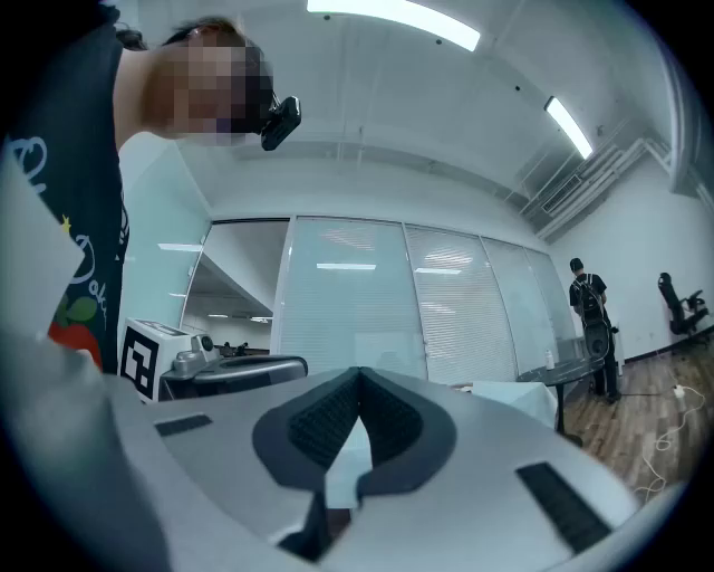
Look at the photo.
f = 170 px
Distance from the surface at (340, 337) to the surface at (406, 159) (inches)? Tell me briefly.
The surface at (340, 337) lies at a distance from the surface at (406, 159) of about 96.6 inches.
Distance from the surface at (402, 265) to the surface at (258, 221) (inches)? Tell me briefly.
The surface at (402, 265) lies at a distance from the surface at (258, 221) of about 58.3 inches.
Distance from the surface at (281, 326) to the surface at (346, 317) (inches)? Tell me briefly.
The surface at (281, 326) lies at a distance from the surface at (346, 317) of about 18.8 inches.
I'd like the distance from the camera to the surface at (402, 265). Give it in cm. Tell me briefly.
The depth of the surface at (402, 265) is 149.8 centimetres.
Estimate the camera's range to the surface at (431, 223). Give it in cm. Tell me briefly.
In this image, the depth of the surface at (431, 223) is roughly 173.7 centimetres.
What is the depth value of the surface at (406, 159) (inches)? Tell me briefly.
The surface at (406, 159) lies at roughly 79.8 inches from the camera.
